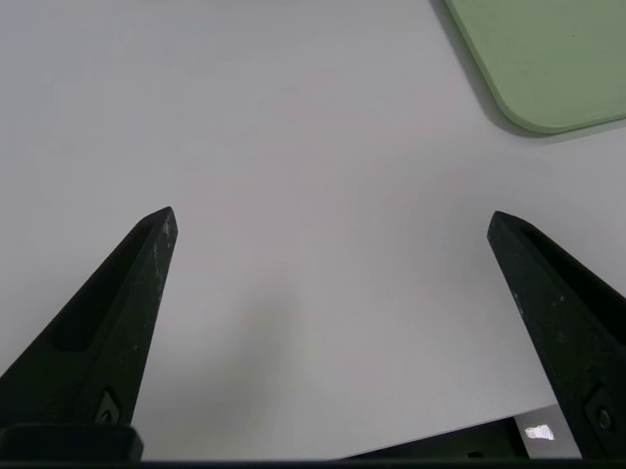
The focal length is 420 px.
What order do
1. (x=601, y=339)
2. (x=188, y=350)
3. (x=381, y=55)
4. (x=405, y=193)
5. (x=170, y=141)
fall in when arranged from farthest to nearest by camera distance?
(x=381, y=55)
(x=170, y=141)
(x=405, y=193)
(x=188, y=350)
(x=601, y=339)

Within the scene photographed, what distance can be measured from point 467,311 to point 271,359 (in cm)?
12.6

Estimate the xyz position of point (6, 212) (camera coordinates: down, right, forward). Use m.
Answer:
(-0.017, -0.227, 0.301)

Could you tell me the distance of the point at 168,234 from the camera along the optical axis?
11.5 centimetres

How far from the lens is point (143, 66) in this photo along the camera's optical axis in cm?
34.9

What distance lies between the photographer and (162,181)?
30.6 centimetres

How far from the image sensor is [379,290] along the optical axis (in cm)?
27.1

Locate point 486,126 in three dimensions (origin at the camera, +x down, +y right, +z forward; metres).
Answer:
(-0.080, 0.128, 0.314)

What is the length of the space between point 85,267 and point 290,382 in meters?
0.161

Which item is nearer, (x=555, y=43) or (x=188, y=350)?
(x=188, y=350)

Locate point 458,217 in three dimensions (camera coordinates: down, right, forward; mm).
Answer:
(-12, 99, 288)

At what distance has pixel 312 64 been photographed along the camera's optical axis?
0.342 meters

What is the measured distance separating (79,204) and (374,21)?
10.97 inches

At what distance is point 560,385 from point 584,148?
271 millimetres

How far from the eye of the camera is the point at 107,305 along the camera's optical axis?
8.4cm

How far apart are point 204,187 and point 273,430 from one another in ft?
0.555

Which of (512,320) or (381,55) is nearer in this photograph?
(512,320)

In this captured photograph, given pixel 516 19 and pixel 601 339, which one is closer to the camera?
pixel 601 339

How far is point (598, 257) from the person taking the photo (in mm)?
275

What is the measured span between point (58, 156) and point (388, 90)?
0.262 metres

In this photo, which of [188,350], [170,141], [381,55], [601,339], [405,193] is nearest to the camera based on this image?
[601,339]

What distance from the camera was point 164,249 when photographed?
111 millimetres

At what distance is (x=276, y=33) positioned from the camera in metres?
0.356
